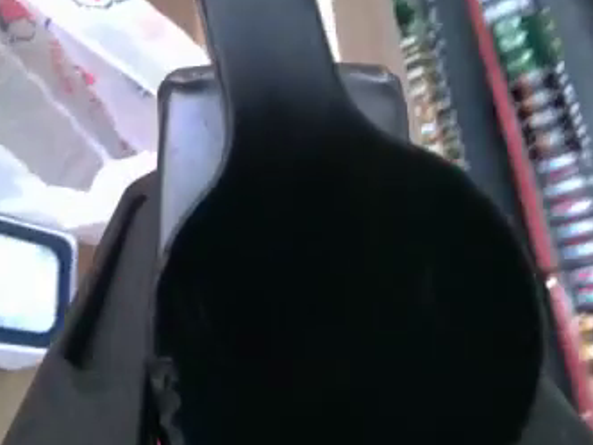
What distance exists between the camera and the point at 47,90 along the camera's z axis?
51.9 centimetres

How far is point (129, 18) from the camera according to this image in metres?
0.462

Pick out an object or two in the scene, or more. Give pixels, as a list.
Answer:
- dark box (250, 18)

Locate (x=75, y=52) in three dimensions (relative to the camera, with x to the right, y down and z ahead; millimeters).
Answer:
(-199, -154, 501)

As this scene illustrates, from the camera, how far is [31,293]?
0.375 metres

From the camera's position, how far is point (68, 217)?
45.1cm

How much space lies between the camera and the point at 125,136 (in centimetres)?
55.8

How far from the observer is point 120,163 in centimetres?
52.6

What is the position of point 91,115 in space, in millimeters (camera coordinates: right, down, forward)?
(-200, -105, 545)

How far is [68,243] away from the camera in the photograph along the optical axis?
1.360ft

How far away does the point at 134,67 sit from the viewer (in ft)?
1.595
